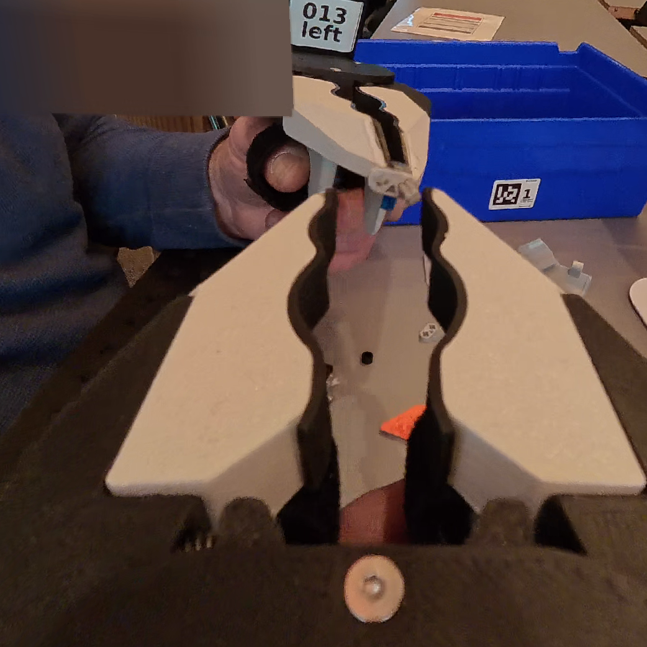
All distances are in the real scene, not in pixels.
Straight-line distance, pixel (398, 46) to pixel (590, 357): 49.8 centimetres.
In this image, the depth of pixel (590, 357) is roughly 7.8 centimetres.
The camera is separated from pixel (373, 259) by 39.0 centimetres.
